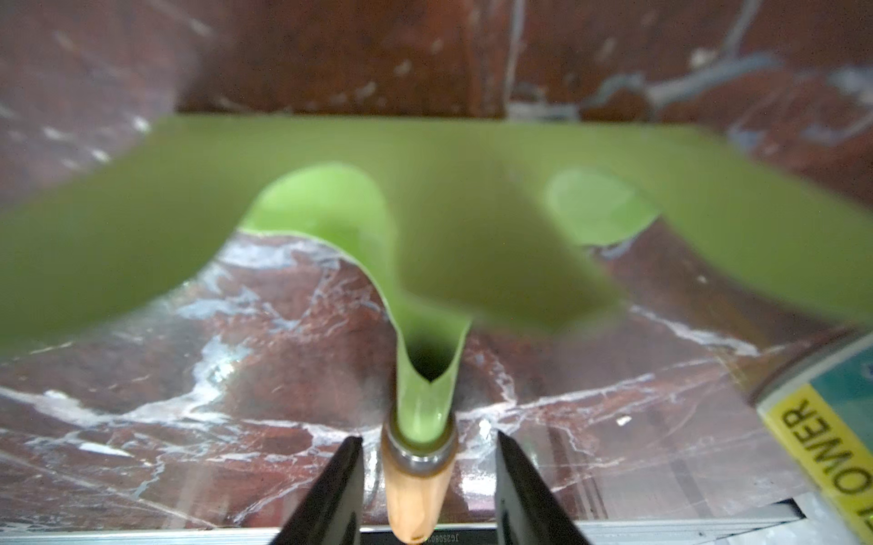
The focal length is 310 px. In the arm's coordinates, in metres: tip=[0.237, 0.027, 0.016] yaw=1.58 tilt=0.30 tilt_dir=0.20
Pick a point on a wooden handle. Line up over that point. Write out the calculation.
Wooden handle: pixel (413, 494)
Going straight down, the gripper lands at: (428, 449)
Offset right in the image ≈ -0.004 m
Offset up in the image ≈ -0.002 m
Image right, in the arm's axes = (cos(yaw), sin(yaw)) = (cos(1.58), sin(1.58)) = (-0.009, 1.000)
Image up, in the arm's axes = (-sin(yaw), cos(yaw)) = (-1.000, -0.009)
Move = offset right × image right + offset up × image up = -0.004 × (-0.009, 1.000) + (-0.002) × (-1.000, -0.009) = (0.002, -0.004) m
Goal = tip + move = (0.237, 0.027) + (0.002, -0.004) = (0.239, 0.023) m
Distance to move = √(0.002² + (-0.004)²) = 0.004 m
Lined up before the move (within 0.02 m)? 0.004 < 0.02, so yes
